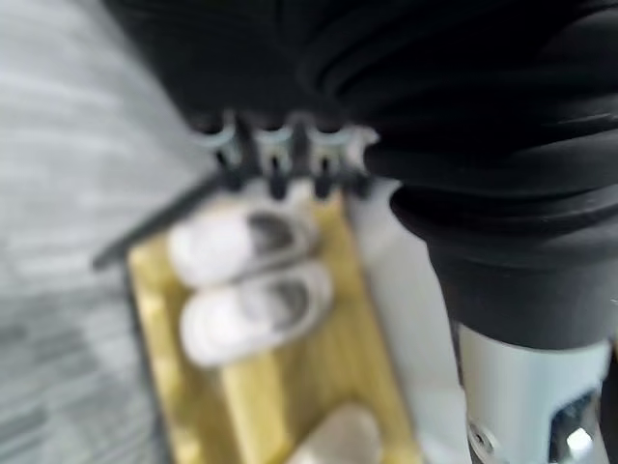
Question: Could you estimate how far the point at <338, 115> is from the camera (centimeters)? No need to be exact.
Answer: The depth is 9cm.

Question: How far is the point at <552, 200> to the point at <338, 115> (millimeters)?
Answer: Around 60mm, point to point.

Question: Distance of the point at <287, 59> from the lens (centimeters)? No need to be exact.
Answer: It's roughly 7cm from the lens.

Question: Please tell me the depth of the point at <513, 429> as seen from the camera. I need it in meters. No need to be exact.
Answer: About 0.13m.

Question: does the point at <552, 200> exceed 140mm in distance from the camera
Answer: No.

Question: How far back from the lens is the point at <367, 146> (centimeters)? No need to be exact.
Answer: 9cm from the camera.

